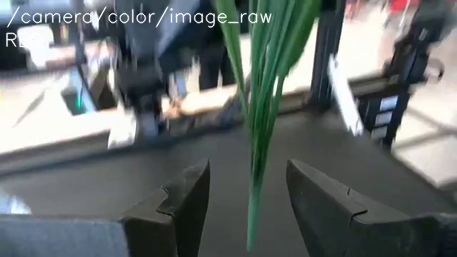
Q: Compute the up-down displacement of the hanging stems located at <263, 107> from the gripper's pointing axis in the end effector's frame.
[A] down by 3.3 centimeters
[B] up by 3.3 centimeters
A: B
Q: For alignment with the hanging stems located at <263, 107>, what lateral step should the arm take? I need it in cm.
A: right by 0.3 centimeters
